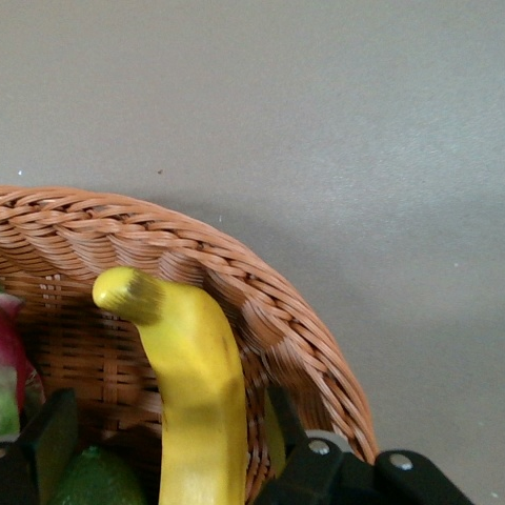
what side of the gripper is the green fruit at (97,478) on, horizontally speaking, in this image?
A. right
B. left
B. left
the spot where the green fruit at (97,478) is: what camera-relative move (left/right, up/down, forward/back) gets the banana at (188,342) there?
A. 1.7 inches to the left, 2.6 inches down and 0.8 inches forward
B. 1.7 inches to the left, 2.6 inches up and 0.8 inches forward
C. 1.7 inches to the right, 2.6 inches up and 0.8 inches forward
D. 1.7 inches to the right, 2.6 inches down and 0.8 inches forward
A. 1.7 inches to the left, 2.6 inches down and 0.8 inches forward
Along the camera's axes, how far is it from the green fruit at (97,478) to the basket at (45,241) in each of left/right, up/down and forward/back?
A. 1.0 inches to the left, 4.2 inches down and 0.2 inches forward
B. 1.0 inches to the right, 4.2 inches up and 0.2 inches forward
C. 1.0 inches to the left, 4.2 inches up and 0.2 inches forward
D. 1.0 inches to the right, 4.2 inches down and 0.2 inches forward
C. 1.0 inches to the left, 4.2 inches up and 0.2 inches forward
